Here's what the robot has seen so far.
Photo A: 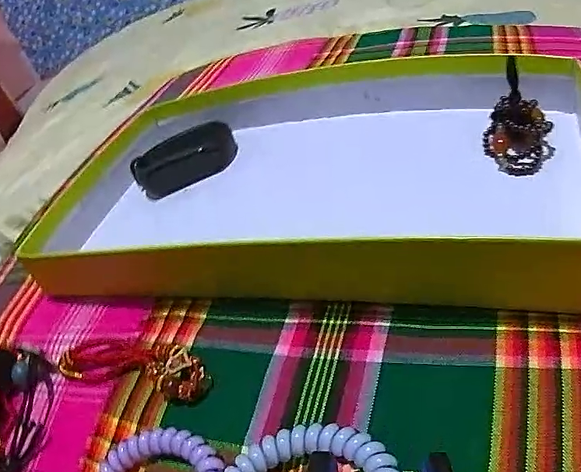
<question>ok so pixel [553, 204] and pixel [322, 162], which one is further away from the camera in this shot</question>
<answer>Pixel [322, 162]</answer>
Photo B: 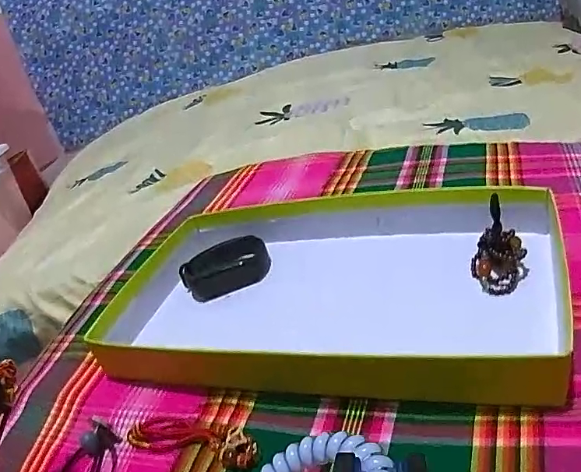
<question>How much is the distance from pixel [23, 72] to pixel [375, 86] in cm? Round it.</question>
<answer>117cm</answer>
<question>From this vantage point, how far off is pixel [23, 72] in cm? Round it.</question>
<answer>139cm</answer>
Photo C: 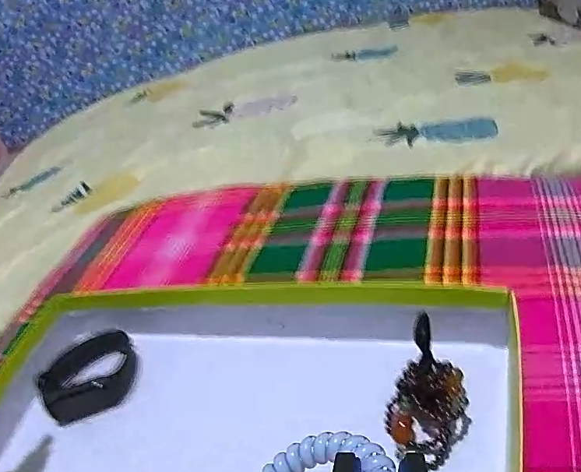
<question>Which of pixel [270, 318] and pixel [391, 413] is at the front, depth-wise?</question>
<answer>Pixel [391, 413]</answer>
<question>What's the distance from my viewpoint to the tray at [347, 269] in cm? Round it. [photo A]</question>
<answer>15cm</answer>
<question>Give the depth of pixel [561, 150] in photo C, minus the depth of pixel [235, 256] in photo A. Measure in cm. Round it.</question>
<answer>33cm</answer>
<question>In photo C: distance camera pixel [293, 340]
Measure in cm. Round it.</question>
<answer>24cm</answer>
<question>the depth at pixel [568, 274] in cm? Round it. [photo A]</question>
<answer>12cm</answer>
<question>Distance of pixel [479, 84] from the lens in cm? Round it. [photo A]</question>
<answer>24cm</answer>
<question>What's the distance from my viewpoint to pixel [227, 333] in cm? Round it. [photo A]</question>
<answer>18cm</answer>
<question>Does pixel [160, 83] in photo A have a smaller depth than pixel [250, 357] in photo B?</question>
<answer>No</answer>
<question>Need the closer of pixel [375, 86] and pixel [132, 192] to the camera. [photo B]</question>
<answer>Pixel [132, 192]</answer>
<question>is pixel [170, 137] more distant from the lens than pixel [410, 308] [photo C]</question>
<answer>Yes</answer>
